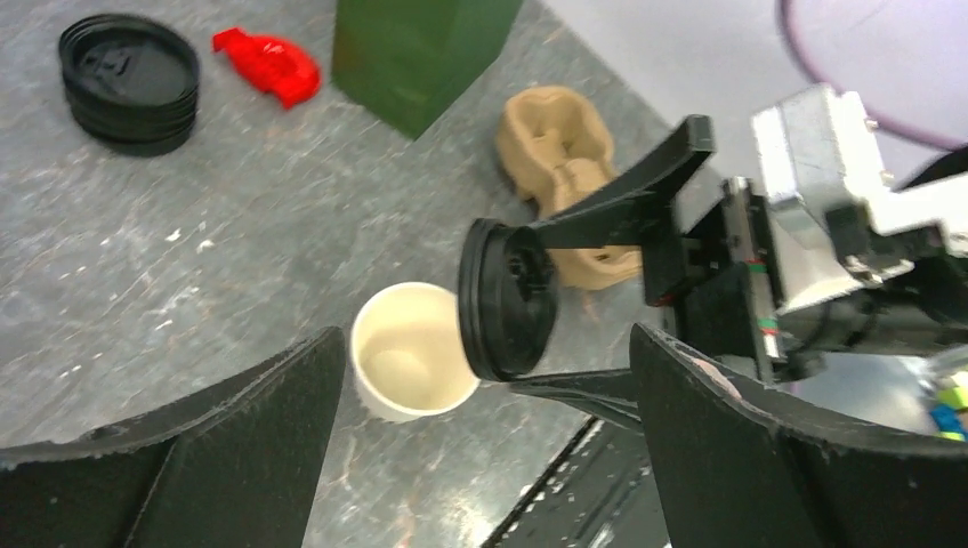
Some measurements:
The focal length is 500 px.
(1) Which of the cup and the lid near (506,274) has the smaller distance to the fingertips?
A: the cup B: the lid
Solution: B
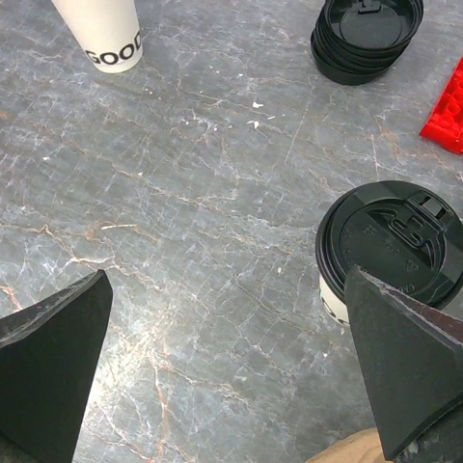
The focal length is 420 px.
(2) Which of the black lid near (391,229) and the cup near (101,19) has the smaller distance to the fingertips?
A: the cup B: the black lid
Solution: B
